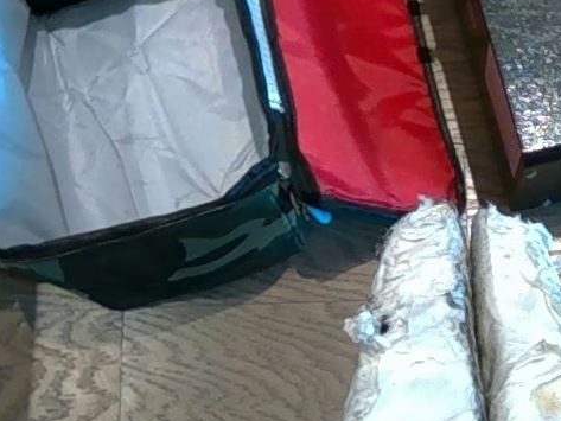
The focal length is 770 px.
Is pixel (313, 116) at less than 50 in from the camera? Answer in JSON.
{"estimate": true}
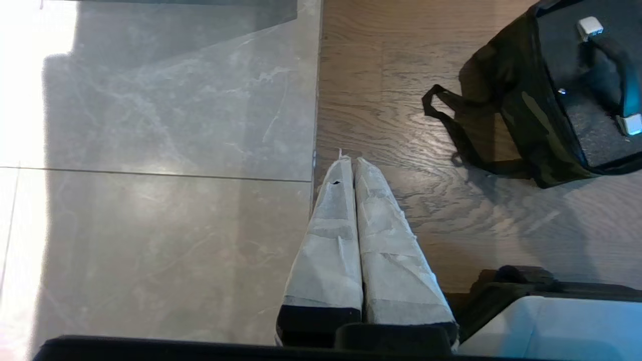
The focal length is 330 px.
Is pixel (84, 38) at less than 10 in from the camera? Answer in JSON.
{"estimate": false}
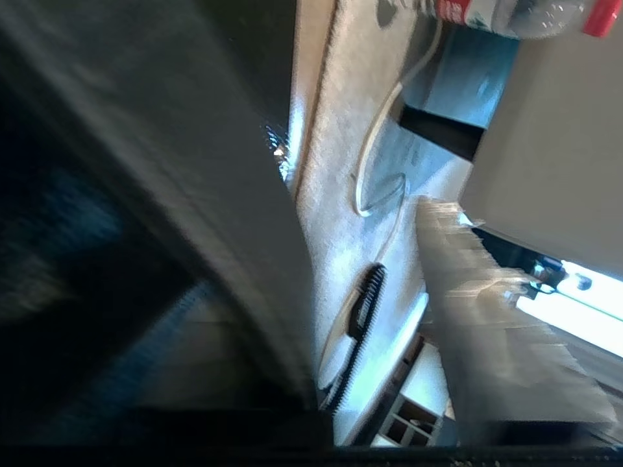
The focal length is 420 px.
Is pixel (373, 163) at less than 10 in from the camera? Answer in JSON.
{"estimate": false}
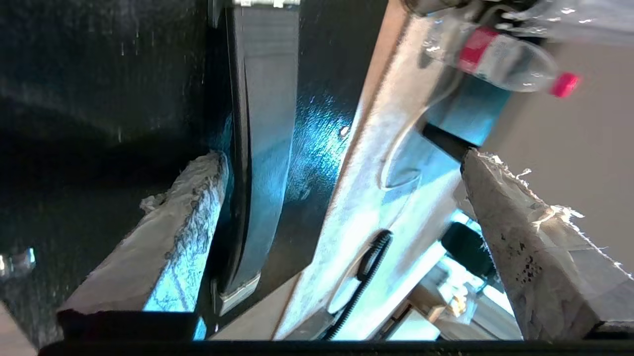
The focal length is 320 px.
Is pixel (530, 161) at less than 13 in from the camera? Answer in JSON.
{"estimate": false}
